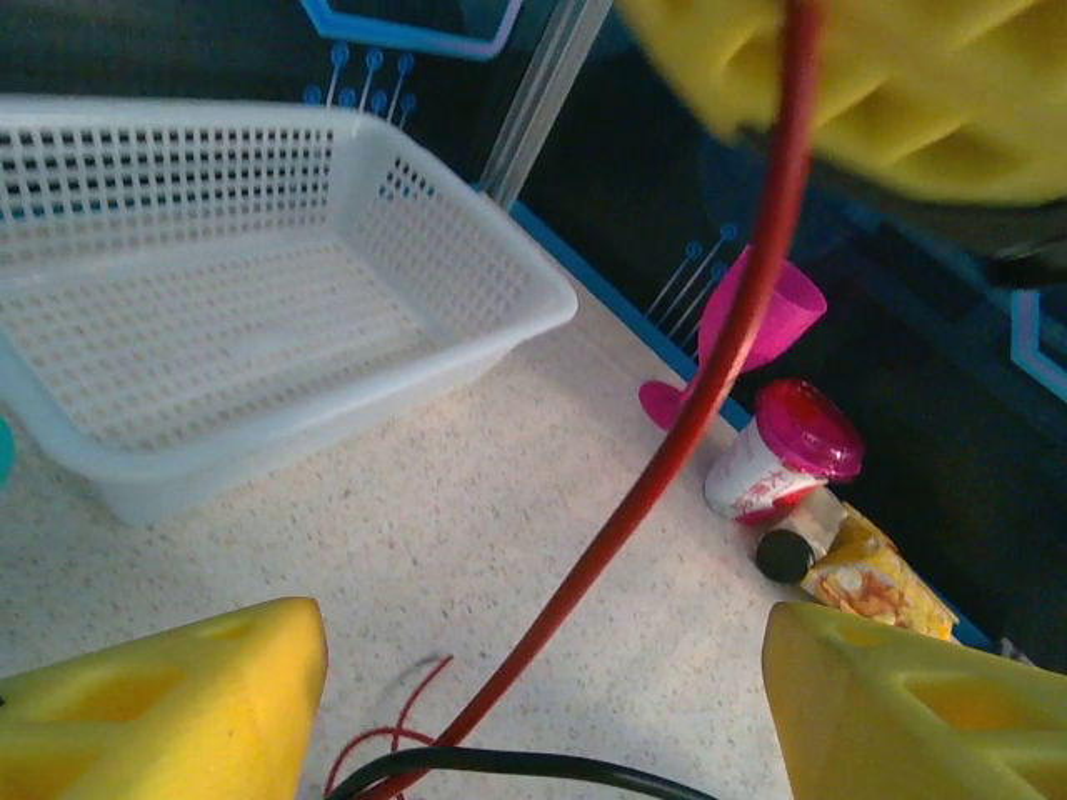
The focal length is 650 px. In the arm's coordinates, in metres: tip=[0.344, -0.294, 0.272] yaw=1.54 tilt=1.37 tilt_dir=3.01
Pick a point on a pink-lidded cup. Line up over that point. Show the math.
Pink-lidded cup: at (784, 452)
Spot straight below the gripper: (542, 637)
Gap right in the picture ~ 0.269 m
Gap up in the picture ~ 0.297 m
Picture right, in the arm's axes = (cos(yaw), sin(yaw)) = (cos(1.54), sin(1.54)) = (0.031, 1.000)
Picture up, in the arm's axes = (-sin(yaw), cos(yaw)) = (-1.000, 0.031)
Move = gap right * picture right + gap up * picture up = 0.269 * (0.031, 1.000) + 0.297 * (-1.000, 0.031) = (-0.289, 0.278) m
New position = tip + move = (0.344, -0.294) + (-0.289, 0.278) = (0.055, -0.016) m
Length of the move = sqrt((-0.289)**2 + 0.278**2) = 0.401 m
Lined up already (within 0.02 m)? 0.401 >= 0.02, so no
